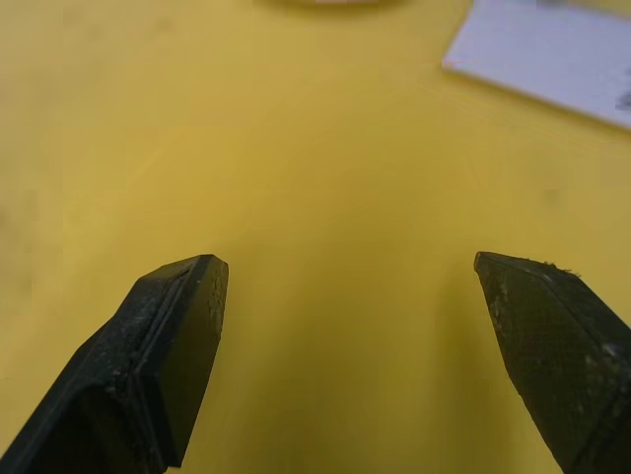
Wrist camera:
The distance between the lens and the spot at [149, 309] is 2.7in.
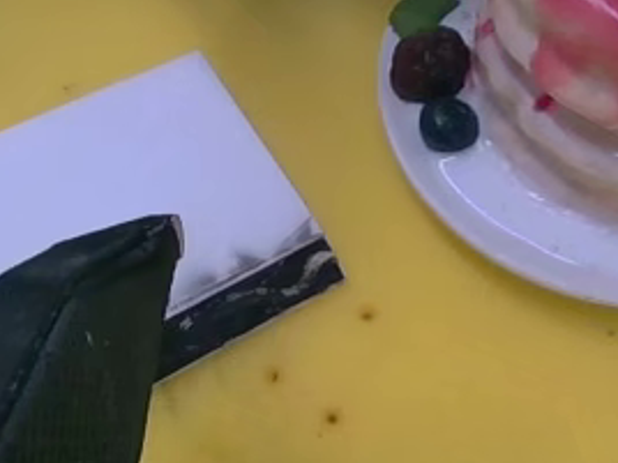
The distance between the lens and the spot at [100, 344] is 3.3in.
